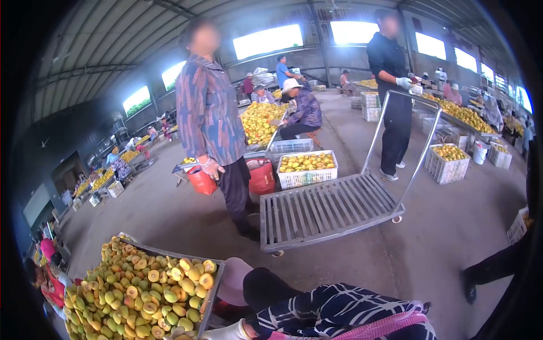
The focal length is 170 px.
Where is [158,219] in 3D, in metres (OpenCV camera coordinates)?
(-1.457, 0.487, 1.768)

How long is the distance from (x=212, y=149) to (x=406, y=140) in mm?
1818

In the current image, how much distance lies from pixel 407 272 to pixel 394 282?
0.144m

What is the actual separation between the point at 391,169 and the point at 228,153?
1.686m

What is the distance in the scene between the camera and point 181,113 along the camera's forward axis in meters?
0.657

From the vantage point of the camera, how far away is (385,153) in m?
1.595

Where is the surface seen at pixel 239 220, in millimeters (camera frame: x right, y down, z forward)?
(-253, 287, 1181)

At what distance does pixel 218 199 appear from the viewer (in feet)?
6.344

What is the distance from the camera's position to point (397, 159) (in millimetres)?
1551

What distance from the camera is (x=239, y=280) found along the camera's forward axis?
0.720 meters

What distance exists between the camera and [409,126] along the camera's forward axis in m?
1.340

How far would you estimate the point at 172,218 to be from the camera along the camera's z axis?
1748 millimetres

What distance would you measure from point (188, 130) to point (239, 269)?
689 millimetres

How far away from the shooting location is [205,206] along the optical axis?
187.2 centimetres

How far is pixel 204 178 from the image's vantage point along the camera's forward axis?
6.451 ft

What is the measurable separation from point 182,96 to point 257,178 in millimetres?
1205

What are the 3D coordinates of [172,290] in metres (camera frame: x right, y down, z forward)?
(-0.446, 0.477, 0.542)
